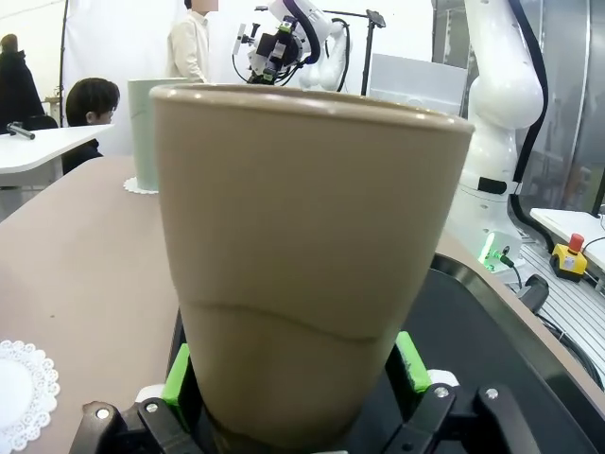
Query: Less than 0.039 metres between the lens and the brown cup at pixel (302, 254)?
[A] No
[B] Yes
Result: A
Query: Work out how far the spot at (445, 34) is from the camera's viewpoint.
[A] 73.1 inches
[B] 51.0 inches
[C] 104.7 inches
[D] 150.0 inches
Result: D
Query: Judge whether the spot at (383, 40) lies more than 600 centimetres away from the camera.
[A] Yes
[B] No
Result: B
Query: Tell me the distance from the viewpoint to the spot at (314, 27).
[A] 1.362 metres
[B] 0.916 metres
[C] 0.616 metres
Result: C
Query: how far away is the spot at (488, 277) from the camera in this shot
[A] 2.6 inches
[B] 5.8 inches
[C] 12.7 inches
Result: C
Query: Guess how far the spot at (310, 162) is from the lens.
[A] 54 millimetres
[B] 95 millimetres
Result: A
